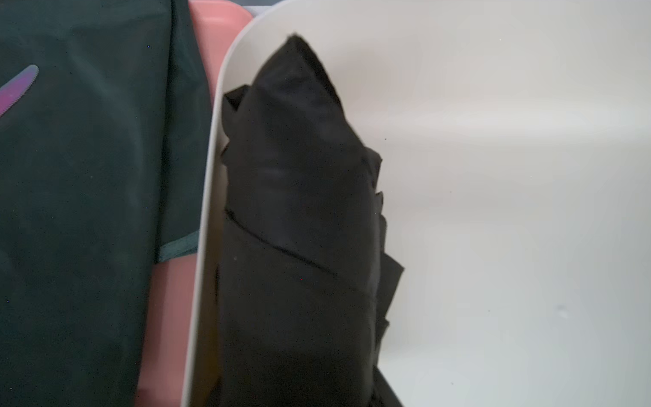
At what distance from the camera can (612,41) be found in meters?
0.162

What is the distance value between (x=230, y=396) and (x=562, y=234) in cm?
20.7

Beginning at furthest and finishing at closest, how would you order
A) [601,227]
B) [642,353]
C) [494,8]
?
1. [601,227]
2. [642,353]
3. [494,8]

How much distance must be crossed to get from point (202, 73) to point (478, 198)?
0.198 m

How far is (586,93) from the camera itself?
0.632 ft

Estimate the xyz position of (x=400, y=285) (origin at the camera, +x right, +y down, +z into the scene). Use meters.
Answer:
(0.042, 0.044, 0.167)

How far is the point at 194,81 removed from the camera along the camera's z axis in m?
0.193

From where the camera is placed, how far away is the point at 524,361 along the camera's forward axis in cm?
16.1

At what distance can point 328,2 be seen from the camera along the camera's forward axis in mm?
135

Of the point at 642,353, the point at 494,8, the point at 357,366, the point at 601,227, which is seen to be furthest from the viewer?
the point at 601,227

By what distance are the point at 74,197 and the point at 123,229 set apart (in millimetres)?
37

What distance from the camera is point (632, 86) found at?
18.9 cm

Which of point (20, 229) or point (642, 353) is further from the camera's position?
point (642, 353)

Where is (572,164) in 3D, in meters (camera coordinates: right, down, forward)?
(0.160, -0.023, 0.204)

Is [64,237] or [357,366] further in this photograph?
[64,237]

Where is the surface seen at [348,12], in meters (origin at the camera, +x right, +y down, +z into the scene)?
(0.010, -0.084, 0.139)

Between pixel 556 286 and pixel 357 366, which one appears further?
pixel 556 286

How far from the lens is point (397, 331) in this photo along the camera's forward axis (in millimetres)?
159

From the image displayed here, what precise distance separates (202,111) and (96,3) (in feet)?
0.355

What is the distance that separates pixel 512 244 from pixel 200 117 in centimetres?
20.7

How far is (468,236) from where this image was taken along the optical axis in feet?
0.594

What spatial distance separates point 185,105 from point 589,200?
0.264 metres

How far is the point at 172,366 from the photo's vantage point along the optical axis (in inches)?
5.55
